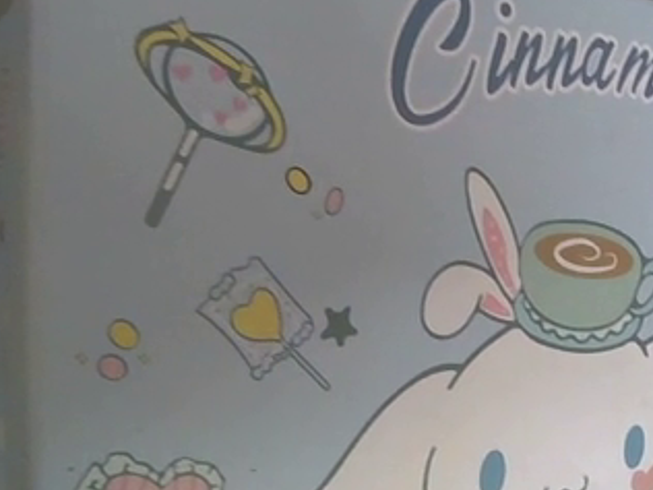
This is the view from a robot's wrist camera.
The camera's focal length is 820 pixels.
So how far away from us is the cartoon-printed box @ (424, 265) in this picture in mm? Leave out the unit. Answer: 123
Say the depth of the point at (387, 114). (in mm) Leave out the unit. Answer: 118
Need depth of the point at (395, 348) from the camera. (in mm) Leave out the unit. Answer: 122
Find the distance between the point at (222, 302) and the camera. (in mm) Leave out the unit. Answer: 108
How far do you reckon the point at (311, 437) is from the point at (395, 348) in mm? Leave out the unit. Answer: 18
